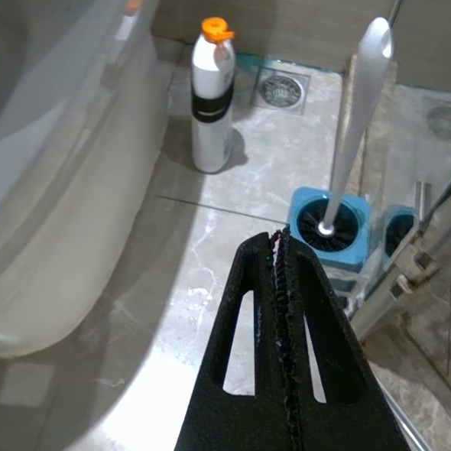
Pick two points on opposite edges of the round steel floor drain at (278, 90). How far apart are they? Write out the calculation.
Physical size ≈ 7.3 cm
Endpoints: (261, 86), (300, 96)
Size in the image = √((300 − 261)² + (96 − 86)²) = 40 px
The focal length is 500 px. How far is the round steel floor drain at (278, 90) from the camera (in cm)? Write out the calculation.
Distance = focal length × physical size ÷ size in the image = 500 × 7.3 ÷ 40 = 91.2 cm
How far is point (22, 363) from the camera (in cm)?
67.9
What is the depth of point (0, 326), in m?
0.574
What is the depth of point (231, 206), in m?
0.787
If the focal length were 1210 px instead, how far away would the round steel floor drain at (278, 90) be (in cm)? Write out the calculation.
Distance = focal length × physical size ÷ size in the image = 1210 × 7.3 ÷ 40 = 220.8 cm
